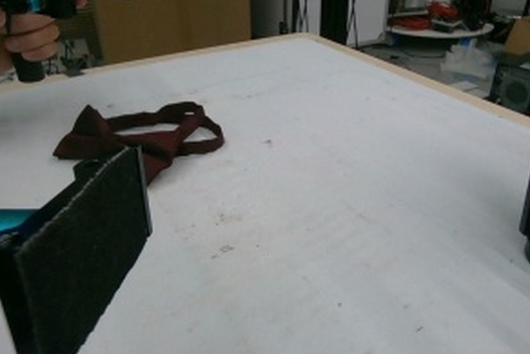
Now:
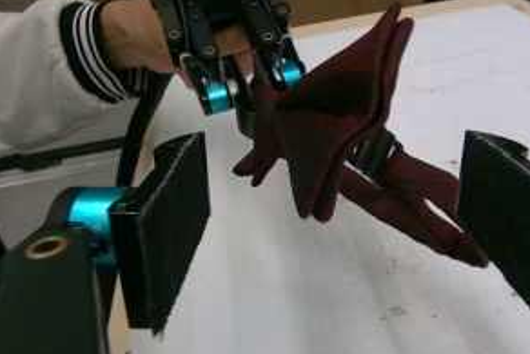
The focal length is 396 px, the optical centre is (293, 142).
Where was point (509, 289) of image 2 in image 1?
[315, 215]
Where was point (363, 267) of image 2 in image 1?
[195, 225]
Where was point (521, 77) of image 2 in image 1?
[318, 82]
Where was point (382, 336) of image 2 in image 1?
[213, 270]
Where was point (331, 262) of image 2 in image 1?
[163, 227]
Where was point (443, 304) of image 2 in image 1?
[265, 236]
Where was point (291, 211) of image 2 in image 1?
hidden
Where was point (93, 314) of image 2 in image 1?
on the gripper
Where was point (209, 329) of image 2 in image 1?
hidden
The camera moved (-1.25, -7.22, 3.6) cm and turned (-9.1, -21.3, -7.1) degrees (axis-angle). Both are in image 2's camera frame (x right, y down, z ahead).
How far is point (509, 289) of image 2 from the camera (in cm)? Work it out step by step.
In image 1: (315, 215)
Lens distortion: small
Without the rotation = (315, 215) rotated by (9.1, 21.3, 7.1) degrees = (465, 166)
Disparity in y = 166 - 289 = -123 px
Pixels from centre = 166 - 142 = 24 px
Depth = (focal length * move down - pixels from centre * move ahead) / disparity = (396 * (-7.22) - 24 * 3.6) / (-123) = (-2859.12 - 86.4) / (-123) = -2945.52 / (-123) = 23.9 cm
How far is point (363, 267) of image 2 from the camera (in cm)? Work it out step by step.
In image 1: (195, 225)
Lens distortion: small
Without the rotation = (195, 225) rotated by (9.1, 21.3, 7.1) degrees = (340, 156)
Disparity in y = 156 - 267 = -111 px
Pixels from centre = 156 - 142 = 14 px
Depth = (focal length * move down - pixels from centre * move ahead) / disparity = (396 * (-7.22) - 14 * 3.6) / (-111) = (-2859.12 - 50.4) / (-111) = -2909.52 / (-111) = 26.2 cm
